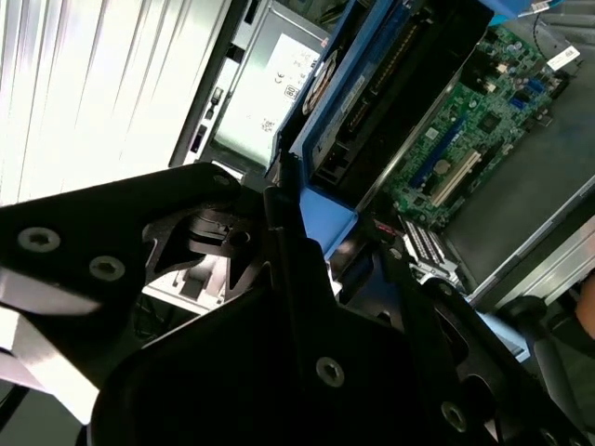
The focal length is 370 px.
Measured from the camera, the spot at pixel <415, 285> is 10.9 centimeters away.
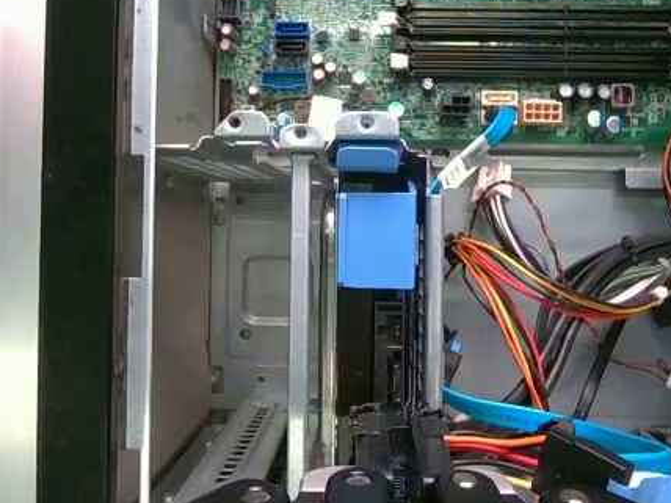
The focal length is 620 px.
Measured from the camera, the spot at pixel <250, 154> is 20.0 centimeters away.
